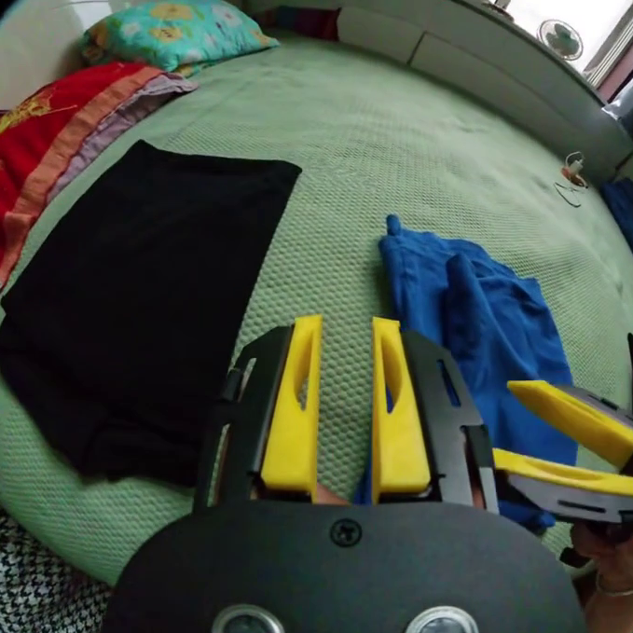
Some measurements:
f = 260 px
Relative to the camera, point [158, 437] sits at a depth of 0.186m.
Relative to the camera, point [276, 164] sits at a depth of 0.318m.
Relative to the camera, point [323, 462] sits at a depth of 0.202m.
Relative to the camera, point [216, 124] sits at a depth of 0.387m.
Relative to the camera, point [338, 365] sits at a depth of 0.236m.
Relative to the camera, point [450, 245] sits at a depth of 0.311m.
